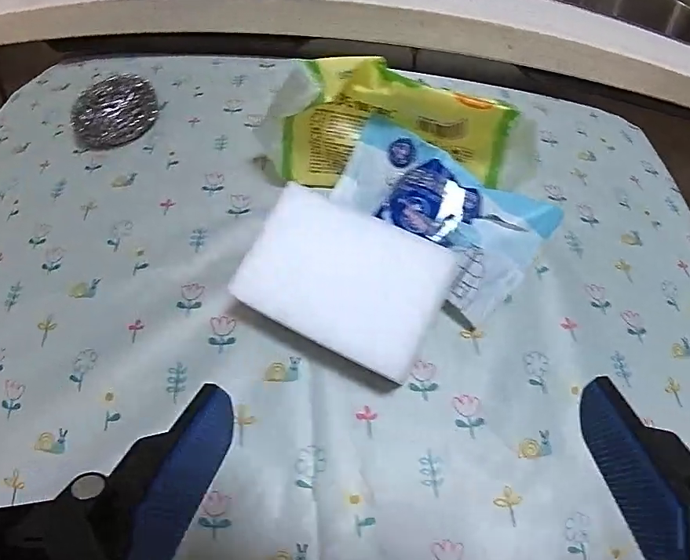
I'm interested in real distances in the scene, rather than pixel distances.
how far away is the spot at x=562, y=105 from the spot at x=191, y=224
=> about 37 centimeters
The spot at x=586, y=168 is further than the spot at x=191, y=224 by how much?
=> about 6 centimeters
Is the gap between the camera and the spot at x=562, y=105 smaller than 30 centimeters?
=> nope
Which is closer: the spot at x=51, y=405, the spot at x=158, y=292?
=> the spot at x=51, y=405
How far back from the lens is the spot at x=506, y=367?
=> about 26 centimeters
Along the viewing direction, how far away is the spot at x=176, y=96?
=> about 40 centimeters
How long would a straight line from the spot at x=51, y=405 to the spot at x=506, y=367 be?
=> about 26 centimeters
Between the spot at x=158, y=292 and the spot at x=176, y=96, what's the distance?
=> about 21 centimeters
